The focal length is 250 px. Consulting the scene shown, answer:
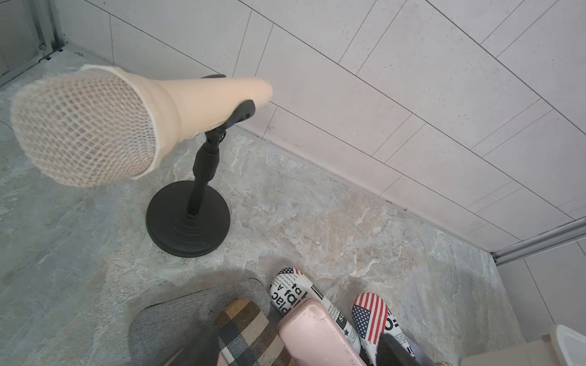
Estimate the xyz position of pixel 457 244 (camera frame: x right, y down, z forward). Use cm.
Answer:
(44.0, 15.3, 64.3)

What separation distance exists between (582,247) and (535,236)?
88 millimetres

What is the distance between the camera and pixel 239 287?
1.039ft

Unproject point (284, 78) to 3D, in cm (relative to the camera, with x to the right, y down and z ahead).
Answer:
(-1.5, -17.9, 46.6)

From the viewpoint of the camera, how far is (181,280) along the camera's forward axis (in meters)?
0.320

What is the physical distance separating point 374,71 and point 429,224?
403 mm

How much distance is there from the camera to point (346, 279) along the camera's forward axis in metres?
0.429

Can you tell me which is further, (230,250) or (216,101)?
(230,250)

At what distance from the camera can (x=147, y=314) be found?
10.00 inches

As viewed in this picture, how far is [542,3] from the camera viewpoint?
0.339 m

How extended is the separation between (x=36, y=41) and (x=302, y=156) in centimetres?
47.8

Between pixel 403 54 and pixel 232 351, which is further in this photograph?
pixel 403 54

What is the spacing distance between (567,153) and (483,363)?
41.2 centimetres

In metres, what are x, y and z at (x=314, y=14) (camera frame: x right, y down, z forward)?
(0.033, -0.241, 0.391)

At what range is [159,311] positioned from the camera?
10.29 inches

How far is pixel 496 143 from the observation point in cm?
48.7

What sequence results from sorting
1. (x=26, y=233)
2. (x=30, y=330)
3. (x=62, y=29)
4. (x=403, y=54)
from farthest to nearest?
(x=62, y=29) > (x=403, y=54) > (x=26, y=233) > (x=30, y=330)

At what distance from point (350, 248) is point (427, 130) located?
0.268 metres

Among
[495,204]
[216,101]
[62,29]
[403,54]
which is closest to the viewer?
[216,101]

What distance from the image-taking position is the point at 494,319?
0.547 meters

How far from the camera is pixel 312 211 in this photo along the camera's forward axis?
1.565 ft

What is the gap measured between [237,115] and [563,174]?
68.6 cm

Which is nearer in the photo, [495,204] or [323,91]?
[323,91]
